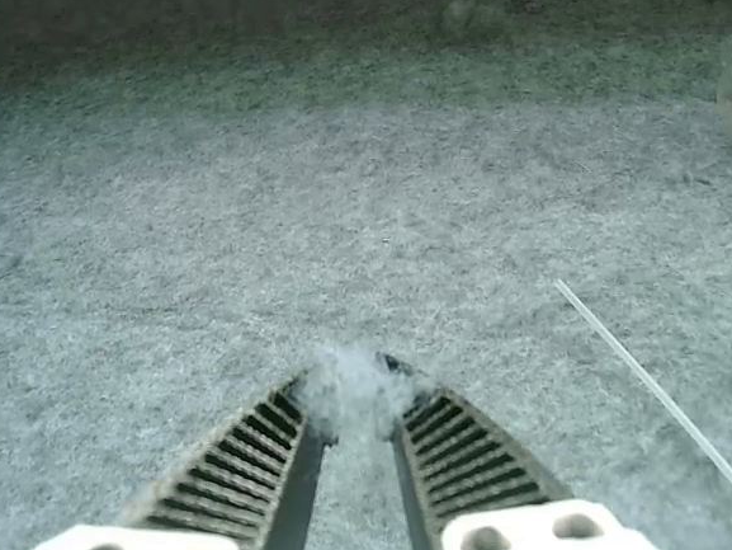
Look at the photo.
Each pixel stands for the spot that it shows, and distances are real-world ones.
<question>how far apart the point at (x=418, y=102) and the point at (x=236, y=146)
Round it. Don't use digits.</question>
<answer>ten centimetres</answer>
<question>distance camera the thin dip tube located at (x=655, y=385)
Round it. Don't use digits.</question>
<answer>nineteen centimetres</answer>
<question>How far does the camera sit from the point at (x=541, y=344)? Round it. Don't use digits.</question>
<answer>twenty-one centimetres</answer>
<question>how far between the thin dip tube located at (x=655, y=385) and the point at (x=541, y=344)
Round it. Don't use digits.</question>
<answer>four centimetres</answer>
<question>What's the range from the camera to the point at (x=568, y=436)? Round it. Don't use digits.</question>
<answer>nineteen centimetres</answer>
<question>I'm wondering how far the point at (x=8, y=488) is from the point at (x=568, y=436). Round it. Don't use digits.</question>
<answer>twenty centimetres</answer>
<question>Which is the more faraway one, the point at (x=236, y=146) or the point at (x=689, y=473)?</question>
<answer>the point at (x=236, y=146)</answer>
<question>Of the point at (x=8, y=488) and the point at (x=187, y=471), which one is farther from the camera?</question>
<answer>the point at (x=8, y=488)</answer>
